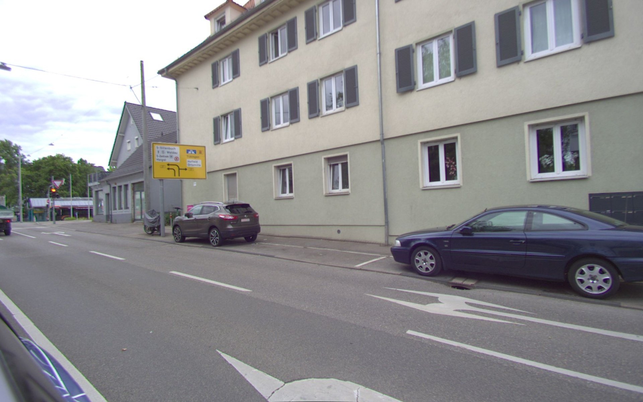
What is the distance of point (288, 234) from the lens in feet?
46.4

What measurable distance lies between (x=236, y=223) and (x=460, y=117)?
316 inches

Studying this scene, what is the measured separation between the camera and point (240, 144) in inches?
633

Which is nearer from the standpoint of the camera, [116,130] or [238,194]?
[238,194]

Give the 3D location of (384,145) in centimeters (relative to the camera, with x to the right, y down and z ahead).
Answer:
(223, -174, 1099)

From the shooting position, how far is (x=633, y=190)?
7190 millimetres

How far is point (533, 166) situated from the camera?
8.50 metres

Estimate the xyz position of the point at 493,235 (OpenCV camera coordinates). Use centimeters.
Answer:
(317, 62, 599)

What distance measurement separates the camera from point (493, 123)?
29.3ft

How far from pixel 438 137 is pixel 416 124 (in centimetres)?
78

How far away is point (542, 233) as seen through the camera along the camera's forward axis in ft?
18.2

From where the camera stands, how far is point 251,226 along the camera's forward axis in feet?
40.6

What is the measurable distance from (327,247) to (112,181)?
78.8ft

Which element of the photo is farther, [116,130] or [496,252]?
[116,130]

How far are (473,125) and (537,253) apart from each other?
4.78 meters

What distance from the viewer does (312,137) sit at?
13.1 metres

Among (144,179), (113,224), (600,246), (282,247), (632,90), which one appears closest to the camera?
(600,246)

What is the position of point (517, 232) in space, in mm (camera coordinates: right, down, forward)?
(3448, 553, 5725)

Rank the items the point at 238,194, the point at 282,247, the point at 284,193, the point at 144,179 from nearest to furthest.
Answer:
the point at 282,247
the point at 284,193
the point at 238,194
the point at 144,179

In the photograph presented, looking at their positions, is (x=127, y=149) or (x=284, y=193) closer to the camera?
(x=284, y=193)

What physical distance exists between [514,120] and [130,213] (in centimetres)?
2543

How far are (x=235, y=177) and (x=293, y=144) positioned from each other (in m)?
4.45

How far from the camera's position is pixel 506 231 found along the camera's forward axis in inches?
231
